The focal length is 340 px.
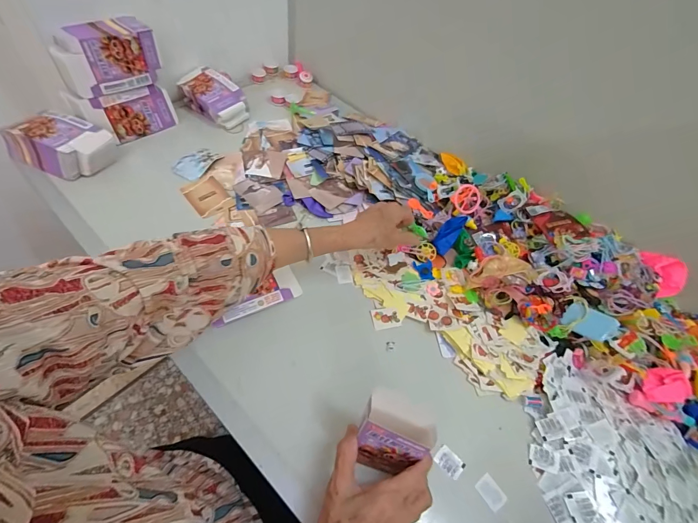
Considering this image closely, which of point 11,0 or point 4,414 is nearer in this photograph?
point 4,414

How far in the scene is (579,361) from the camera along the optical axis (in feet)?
1.591

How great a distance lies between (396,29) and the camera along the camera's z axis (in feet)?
1.771

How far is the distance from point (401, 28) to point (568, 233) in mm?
427

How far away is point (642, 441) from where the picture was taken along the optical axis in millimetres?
415

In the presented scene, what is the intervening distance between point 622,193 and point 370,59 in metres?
0.557

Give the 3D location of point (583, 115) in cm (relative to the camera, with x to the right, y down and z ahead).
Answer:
(44.9, -28.0, 65.3)

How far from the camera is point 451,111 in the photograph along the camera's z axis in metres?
0.680

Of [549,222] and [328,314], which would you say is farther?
[549,222]

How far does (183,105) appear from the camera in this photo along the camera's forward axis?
74.4cm

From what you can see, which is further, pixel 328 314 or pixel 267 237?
pixel 328 314

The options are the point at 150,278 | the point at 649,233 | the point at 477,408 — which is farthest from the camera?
the point at 649,233

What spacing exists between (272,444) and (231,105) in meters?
0.631

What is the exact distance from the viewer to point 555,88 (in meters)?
0.633

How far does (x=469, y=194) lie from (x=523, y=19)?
0.284 metres

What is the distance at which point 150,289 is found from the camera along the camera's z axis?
283mm

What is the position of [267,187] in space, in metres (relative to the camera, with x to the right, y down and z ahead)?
(-0.148, -0.135, 0.621)

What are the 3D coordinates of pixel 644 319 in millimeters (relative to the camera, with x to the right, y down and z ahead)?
(438, 86, 505)

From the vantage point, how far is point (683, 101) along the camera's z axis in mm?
591

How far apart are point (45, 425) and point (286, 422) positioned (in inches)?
9.95

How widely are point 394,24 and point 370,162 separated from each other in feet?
0.722

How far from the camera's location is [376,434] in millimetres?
340

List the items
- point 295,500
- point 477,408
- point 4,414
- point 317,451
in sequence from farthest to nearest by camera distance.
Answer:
point 477,408
point 317,451
point 295,500
point 4,414
